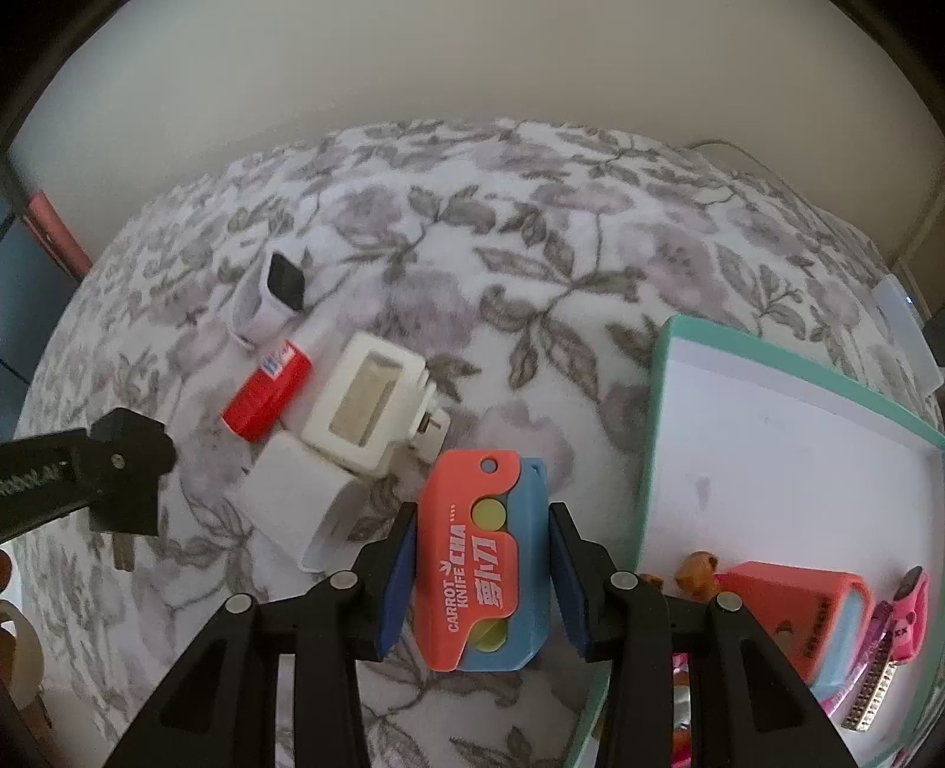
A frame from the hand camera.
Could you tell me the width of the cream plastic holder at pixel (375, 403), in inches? 2.1
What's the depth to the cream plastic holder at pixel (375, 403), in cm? 13.7
